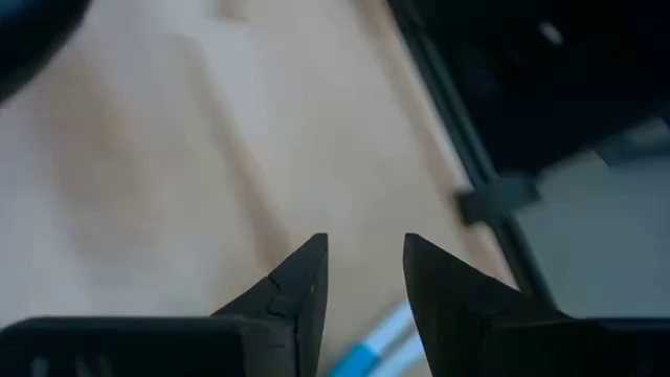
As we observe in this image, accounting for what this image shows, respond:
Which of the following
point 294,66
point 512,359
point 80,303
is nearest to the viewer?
point 512,359

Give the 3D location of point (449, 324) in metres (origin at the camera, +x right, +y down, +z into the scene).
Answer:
(0.024, 0.029, 0.074)

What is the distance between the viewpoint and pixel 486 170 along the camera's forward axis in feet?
0.765

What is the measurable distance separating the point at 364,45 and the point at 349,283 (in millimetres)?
160

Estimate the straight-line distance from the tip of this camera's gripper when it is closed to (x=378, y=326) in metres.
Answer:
0.114

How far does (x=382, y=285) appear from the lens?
0.688 feet

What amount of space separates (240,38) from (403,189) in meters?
0.144

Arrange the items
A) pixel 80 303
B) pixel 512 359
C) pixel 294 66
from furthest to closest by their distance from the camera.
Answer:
pixel 294 66 > pixel 80 303 > pixel 512 359

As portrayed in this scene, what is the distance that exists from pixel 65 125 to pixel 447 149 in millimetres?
235

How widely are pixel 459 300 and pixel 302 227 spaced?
0.145 m

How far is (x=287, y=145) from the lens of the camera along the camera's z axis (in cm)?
21.3

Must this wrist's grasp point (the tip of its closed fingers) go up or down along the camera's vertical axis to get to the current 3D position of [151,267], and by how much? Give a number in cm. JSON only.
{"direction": "down", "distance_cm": 2.3}

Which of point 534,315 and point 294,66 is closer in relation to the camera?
point 534,315

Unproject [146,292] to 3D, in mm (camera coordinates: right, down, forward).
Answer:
(-105, 55, 185)

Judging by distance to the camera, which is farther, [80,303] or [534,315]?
[80,303]

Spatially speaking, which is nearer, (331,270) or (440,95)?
(331,270)

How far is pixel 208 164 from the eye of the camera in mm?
202

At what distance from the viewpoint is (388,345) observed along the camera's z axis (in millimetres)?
200

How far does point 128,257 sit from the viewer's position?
0.186 metres

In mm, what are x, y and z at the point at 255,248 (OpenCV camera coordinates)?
(-48, 33, 200)

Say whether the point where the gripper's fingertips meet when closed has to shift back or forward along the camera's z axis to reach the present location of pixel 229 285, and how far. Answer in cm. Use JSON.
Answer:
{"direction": "forward", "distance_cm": 8.4}

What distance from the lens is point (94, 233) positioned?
0.185 m

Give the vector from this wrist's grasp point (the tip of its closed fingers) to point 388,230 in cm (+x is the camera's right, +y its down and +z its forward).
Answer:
(2.3, 0.6, 10.7)

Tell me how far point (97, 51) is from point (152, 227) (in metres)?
0.111

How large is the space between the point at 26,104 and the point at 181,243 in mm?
117

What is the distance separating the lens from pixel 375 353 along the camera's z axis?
0.646 ft

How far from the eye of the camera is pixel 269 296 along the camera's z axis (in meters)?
0.065
